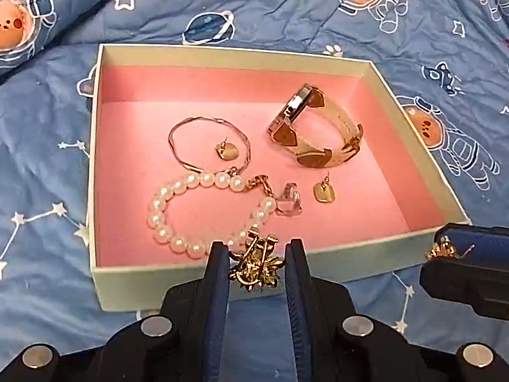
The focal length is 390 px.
Operator: What's the grasp width for the tan-strapped watch at (308, 154)? A rough figure will do.
Robot: Maybe 6 cm.
Operator: Please tell me the depth of the box at (393, 198) as seen from the camera. A rough figure will do.
Robot: 27 cm from the camera.
